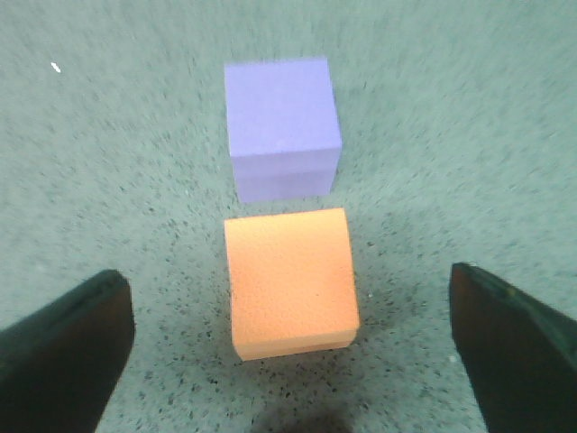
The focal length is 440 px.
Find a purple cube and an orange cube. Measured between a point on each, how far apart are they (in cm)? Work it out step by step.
Purple cube: at (285, 144), depth ≈ 23.4 cm
Orange cube: at (293, 295), depth ≈ 19.9 cm
Gap across the image ≈ 7.2 cm
Depth gap = 23.4 − 19.9 = 3.5 cm
Total distance = √(gap across the image² + depth gap²) = √(7.2² + 3.5²) = 8.0 cm
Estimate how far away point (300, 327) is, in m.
0.194
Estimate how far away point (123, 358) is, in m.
0.093
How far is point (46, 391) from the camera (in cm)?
6.9
